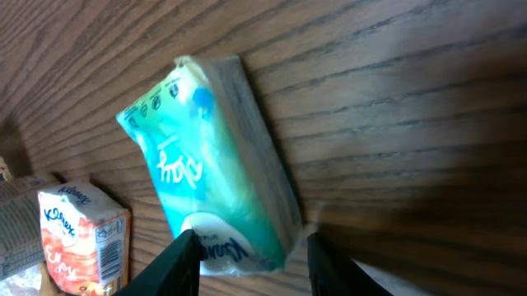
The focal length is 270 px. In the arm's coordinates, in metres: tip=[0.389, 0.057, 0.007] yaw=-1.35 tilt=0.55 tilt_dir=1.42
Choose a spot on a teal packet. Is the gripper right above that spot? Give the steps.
Teal packet: at (193, 123)
Where the gripper would land: (260, 244)
Error right in the picture ≈ -0.018 m
Error up in the picture ≈ 0.043 m
Picture right, in the arm's axes = (cos(yaw), sin(yaw)) = (cos(-1.35), sin(-1.35)) = (0.219, -0.976)
Picture up, in the arm's axes = (-sin(yaw), cos(yaw)) = (0.976, 0.219)
Move = error right * picture right + error up * picture up = -0.018 * (0.219, -0.976) + 0.043 * (0.976, 0.219) = (0.038, 0.027) m
Goal = tip + move = (0.389, 0.057) + (0.038, 0.027) = (0.427, 0.084) m
Length of the move = sqrt(0.038^2 + 0.027^2) = 0.047 m
Lined up (within 0.02 m)? 0.047 >= 0.02, so no
